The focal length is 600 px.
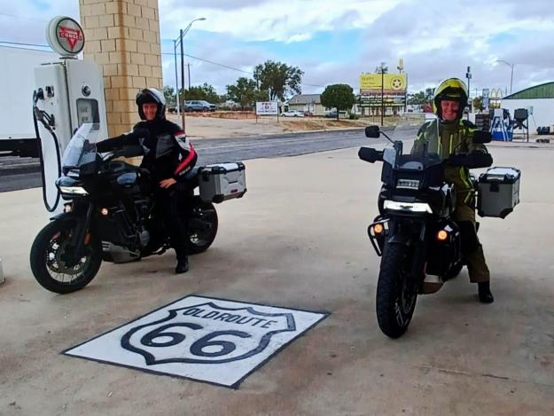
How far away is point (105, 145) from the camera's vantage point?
207 inches

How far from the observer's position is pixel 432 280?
13.6 feet

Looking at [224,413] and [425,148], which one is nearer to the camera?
[224,413]

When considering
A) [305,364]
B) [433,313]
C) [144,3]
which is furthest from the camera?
[144,3]

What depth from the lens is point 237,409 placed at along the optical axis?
9.94 feet

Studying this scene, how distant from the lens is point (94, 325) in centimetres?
429

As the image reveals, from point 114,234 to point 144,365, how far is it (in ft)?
6.03

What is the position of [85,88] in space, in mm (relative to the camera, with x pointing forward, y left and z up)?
(6738, 2172, 1357)

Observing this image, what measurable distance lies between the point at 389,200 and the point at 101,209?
2.52 metres

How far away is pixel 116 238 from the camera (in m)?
5.15

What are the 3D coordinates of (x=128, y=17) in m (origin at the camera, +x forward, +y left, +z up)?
(7.30, 1.83, 2.34)

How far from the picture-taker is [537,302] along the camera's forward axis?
4.68 metres

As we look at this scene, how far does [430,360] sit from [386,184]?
1171mm

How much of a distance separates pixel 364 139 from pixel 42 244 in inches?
1155

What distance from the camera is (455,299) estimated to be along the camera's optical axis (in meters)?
4.81

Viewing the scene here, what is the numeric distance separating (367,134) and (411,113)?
32.4 inches

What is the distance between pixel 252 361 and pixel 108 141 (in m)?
2.64

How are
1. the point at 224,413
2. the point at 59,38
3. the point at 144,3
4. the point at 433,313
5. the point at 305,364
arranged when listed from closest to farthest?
the point at 224,413 < the point at 305,364 < the point at 433,313 < the point at 59,38 < the point at 144,3

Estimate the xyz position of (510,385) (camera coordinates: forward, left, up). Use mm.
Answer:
(3288, -1268, -964)

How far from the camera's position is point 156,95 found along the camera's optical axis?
5544mm

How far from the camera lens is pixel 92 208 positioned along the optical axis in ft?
16.4

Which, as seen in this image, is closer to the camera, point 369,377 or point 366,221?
point 369,377
